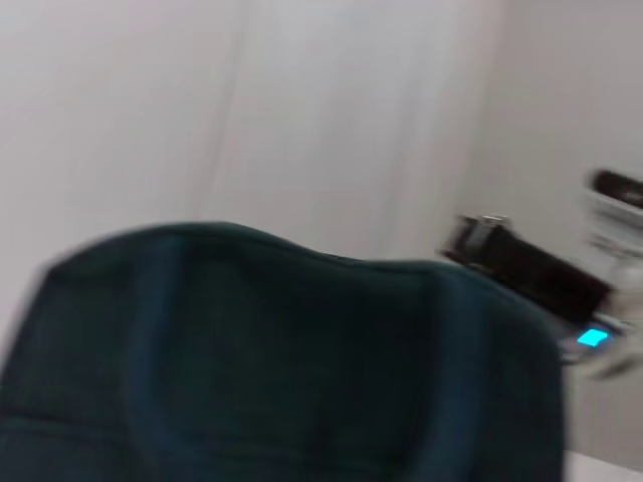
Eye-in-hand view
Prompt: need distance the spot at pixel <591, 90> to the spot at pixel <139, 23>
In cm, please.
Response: 123.3cm

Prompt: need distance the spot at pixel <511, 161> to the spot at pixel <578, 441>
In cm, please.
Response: 68.4cm

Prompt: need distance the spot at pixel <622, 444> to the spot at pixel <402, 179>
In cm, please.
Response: 79.5cm

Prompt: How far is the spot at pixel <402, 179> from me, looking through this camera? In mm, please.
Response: 1266mm

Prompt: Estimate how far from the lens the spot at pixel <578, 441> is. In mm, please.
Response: 1435mm

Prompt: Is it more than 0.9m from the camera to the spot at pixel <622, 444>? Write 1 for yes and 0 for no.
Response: 1

